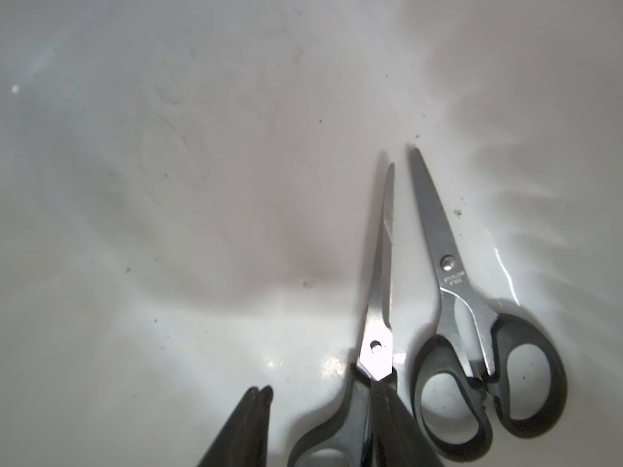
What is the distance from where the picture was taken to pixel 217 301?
11.7cm

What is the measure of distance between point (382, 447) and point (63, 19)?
0.151 metres

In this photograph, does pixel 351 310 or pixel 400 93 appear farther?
pixel 351 310

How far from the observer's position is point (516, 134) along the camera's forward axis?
9.4cm

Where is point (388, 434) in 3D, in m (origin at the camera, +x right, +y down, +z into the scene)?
(0.020, 0.047, 0.074)

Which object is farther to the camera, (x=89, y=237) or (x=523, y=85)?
(x=89, y=237)

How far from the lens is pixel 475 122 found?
9.3 cm

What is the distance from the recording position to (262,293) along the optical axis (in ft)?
0.378

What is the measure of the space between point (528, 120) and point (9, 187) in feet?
0.568

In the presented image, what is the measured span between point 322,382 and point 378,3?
0.419 feet

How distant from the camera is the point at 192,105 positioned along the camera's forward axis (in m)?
0.099

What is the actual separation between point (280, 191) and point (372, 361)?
0.072 metres

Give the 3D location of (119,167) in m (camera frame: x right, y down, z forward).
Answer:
(-0.066, -0.021, 0.105)

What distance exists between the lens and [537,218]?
10.1cm

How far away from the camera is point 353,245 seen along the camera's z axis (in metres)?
0.108

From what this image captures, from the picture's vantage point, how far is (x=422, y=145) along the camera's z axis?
0.318ft

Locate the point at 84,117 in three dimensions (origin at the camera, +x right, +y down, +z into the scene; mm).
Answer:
(-75, -36, 101)

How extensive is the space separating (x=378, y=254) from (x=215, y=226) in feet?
0.196

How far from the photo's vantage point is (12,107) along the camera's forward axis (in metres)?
0.099

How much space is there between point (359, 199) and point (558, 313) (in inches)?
3.41
